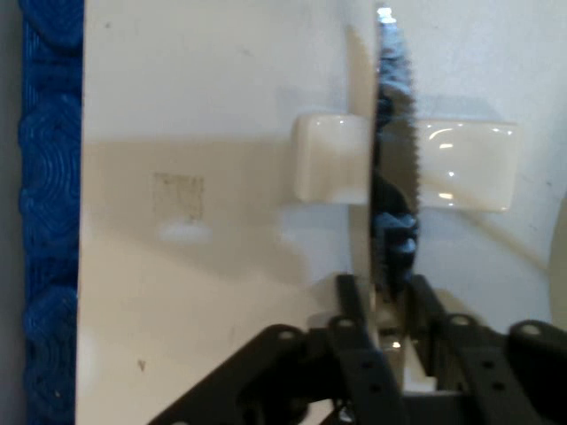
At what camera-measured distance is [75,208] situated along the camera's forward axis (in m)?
0.41

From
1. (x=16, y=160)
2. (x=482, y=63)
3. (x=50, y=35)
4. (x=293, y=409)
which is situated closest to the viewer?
(x=293, y=409)

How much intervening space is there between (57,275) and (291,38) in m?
0.32

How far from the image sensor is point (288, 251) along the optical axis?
0.21 m

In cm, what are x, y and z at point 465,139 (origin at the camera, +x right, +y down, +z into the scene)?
(6.1, -2.5, 18.2)

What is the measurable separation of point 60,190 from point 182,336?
9.70 inches

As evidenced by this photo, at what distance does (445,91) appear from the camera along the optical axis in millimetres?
197

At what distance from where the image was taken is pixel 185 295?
0.698 feet

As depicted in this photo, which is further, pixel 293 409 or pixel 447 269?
pixel 447 269

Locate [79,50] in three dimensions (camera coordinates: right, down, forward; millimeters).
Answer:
(-146, -116, 386)

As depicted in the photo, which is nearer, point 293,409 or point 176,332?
point 293,409

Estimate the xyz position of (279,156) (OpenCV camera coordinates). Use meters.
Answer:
(-0.002, -0.021, 0.203)

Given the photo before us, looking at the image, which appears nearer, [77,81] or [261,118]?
[261,118]

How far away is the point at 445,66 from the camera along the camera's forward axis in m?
0.20

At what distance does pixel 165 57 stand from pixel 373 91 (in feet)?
0.26

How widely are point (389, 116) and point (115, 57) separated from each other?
10.3cm

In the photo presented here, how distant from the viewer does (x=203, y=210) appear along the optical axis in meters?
0.21

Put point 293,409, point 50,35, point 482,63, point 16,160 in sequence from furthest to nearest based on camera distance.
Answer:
1. point 16,160
2. point 50,35
3. point 482,63
4. point 293,409

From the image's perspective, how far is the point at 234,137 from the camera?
0.663ft

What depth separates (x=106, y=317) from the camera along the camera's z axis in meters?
0.21

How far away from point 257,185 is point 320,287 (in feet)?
0.15

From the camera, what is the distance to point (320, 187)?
0.620 ft
